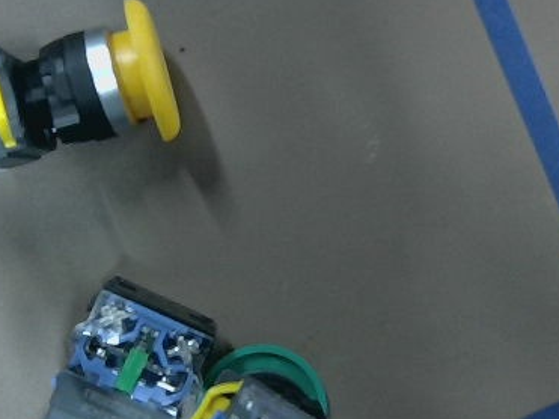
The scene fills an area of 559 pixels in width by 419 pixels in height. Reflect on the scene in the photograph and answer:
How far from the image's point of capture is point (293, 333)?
0.701 feet

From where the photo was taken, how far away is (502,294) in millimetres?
220

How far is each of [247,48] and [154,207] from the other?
55 mm

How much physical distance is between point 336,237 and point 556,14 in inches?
3.81

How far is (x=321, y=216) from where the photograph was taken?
0.702ft

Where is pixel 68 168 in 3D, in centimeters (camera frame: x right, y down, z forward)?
(-6.3, -1.2, 20.6)

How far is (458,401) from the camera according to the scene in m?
0.22

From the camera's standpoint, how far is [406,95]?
216 millimetres

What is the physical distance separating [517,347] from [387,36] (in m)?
0.10

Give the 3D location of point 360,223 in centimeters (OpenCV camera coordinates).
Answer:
(2.5, 0.4, 21.5)

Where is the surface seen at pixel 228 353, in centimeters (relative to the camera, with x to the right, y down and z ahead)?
(-1.6, 4.4, 21.0)

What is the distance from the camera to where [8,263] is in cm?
20.5

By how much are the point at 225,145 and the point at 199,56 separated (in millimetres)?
28

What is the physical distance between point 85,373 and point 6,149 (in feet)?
0.19

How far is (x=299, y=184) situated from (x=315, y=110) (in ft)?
0.07

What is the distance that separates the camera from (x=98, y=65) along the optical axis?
0.577ft

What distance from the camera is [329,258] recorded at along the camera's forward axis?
0.21m

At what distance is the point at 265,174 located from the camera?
0.21 metres
